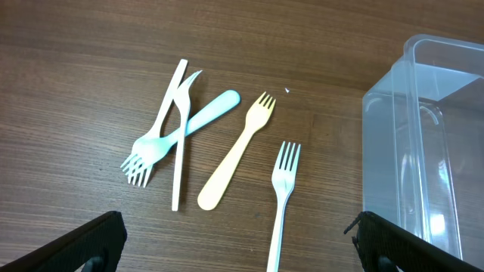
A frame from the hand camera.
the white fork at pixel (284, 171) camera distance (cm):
28.2
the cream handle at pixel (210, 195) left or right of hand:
left
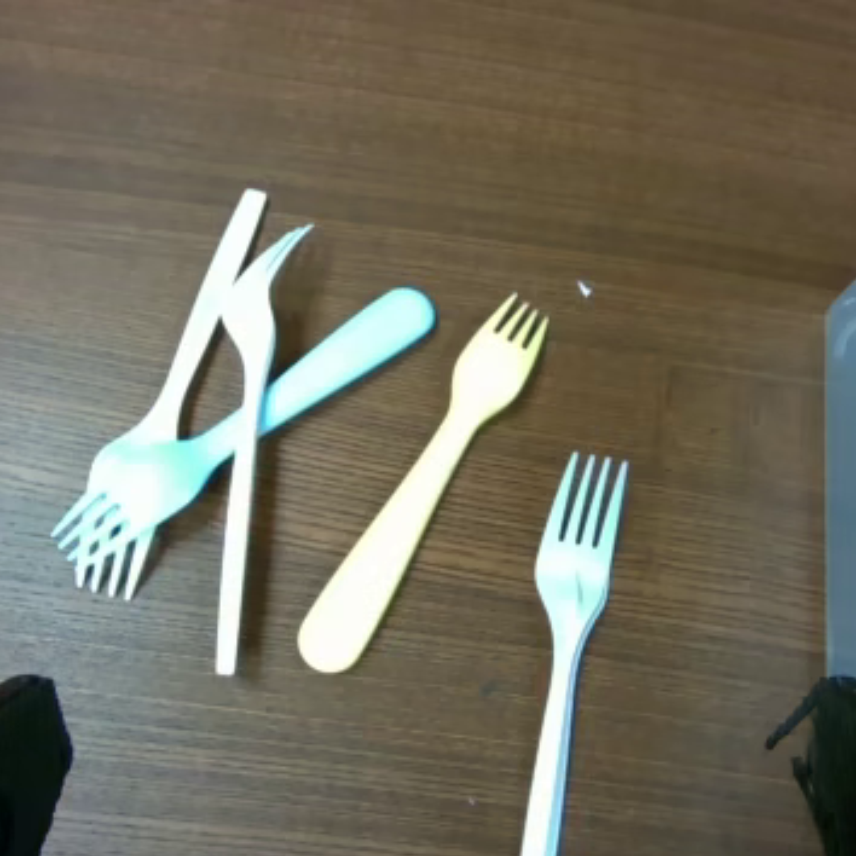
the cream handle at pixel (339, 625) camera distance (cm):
26.6
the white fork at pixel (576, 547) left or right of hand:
right
